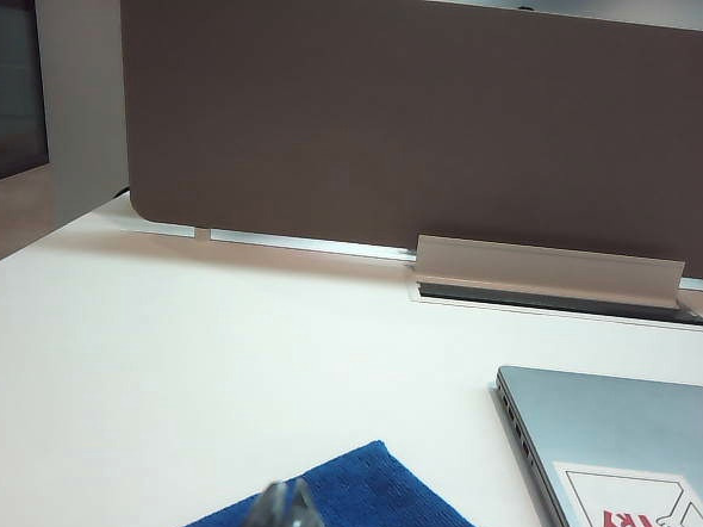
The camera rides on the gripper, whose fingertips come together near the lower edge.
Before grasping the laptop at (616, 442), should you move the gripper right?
yes

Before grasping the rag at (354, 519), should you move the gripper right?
yes

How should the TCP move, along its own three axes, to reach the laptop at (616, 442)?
right by 211 mm / down by 216 mm / forward by 234 mm

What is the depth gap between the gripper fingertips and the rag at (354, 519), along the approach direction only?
146 mm

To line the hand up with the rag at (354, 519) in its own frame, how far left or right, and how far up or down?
right by 16 mm / down by 191 mm

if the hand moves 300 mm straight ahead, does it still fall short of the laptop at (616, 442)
no

